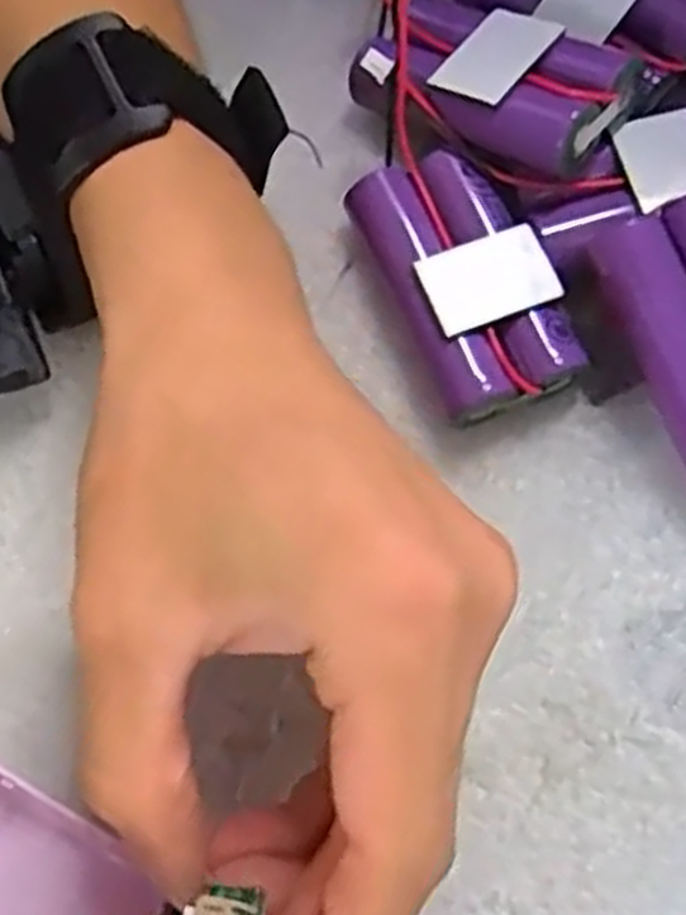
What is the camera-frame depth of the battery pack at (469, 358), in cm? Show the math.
Opposite edges: (387, 165), (506, 409)
True size across the view ≈ 6.7 cm
Apparent size = sqrt((506 - 387)^2 + (409 - 165)^2) = 271 px
Focal length ≈ 1010 px
Depth = focal length * true size / apparent size = 1010 * 6.7 / 271 = 25.0 cm
